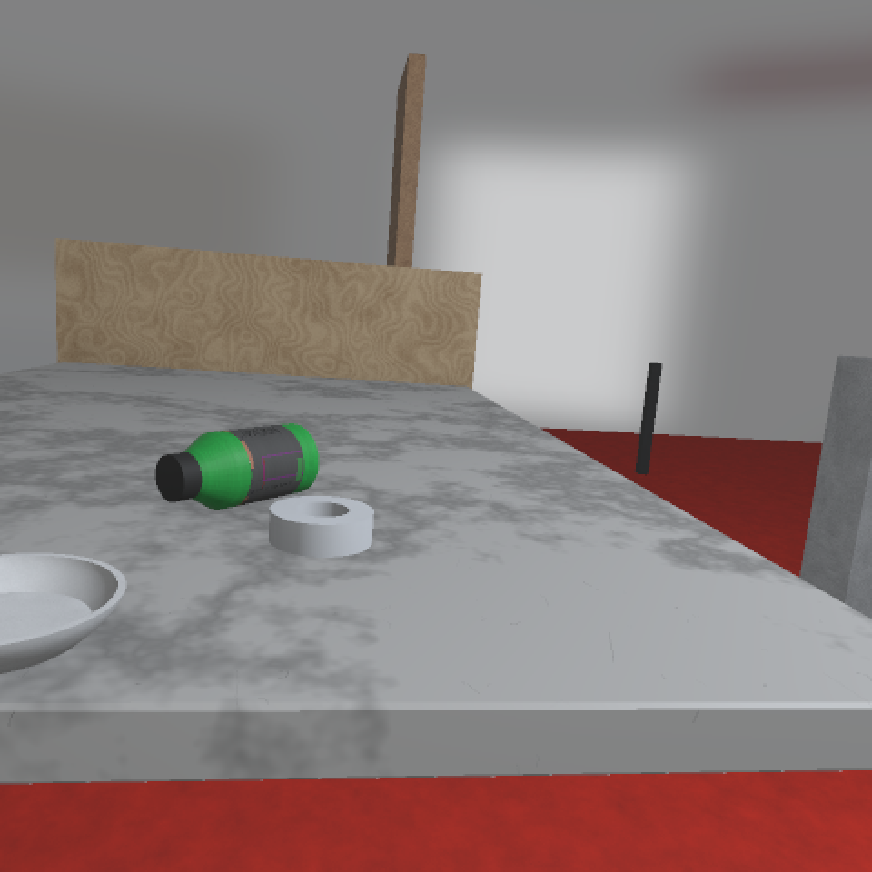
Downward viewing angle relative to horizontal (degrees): 10°
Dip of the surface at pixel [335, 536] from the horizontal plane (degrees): 90°
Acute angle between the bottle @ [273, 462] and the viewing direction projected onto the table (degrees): 34°
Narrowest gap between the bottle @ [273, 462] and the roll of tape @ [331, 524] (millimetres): 35 mm
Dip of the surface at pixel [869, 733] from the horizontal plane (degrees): 90°
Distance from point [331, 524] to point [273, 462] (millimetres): 99 mm
